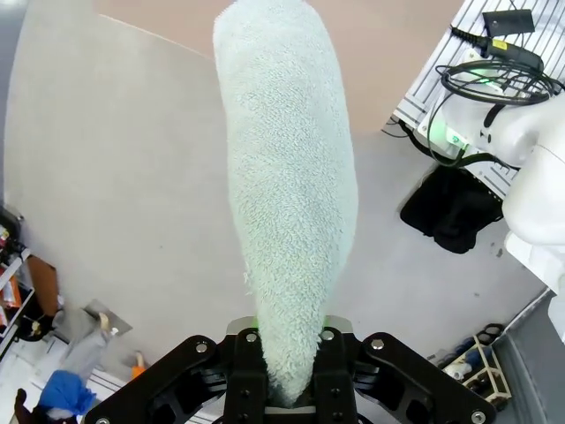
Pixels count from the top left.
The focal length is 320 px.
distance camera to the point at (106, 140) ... 57.3 in
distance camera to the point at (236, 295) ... 78.9 in
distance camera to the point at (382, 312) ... 81.3 in
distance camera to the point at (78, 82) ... 50.0 in
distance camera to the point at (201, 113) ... 54.9 in
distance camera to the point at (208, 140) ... 57.7 in
